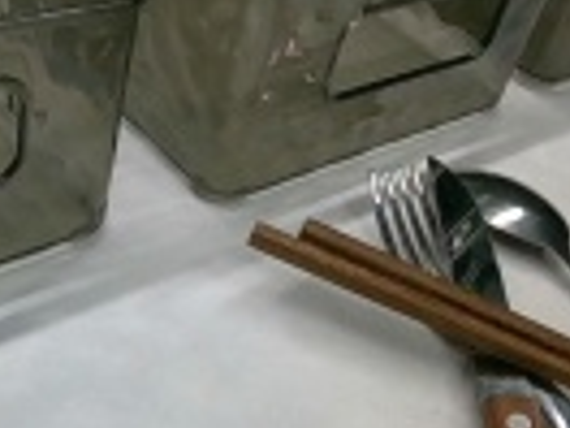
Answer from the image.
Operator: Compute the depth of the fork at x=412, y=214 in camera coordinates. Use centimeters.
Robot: 30.0
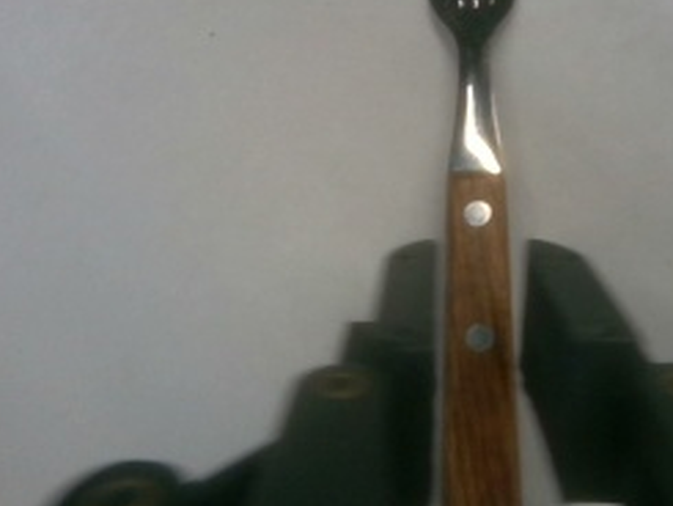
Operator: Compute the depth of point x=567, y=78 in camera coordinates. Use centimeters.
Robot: 14.7
